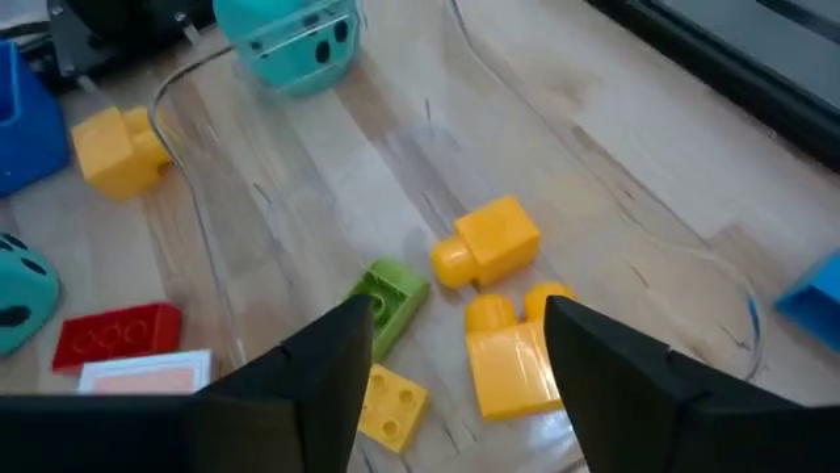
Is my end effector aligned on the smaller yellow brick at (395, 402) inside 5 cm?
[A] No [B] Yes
[A] No
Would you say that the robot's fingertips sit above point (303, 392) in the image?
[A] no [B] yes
[B] yes
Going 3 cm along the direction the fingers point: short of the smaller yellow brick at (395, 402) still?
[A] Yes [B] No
[A] Yes
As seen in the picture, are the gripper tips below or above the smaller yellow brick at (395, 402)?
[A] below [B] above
[B] above
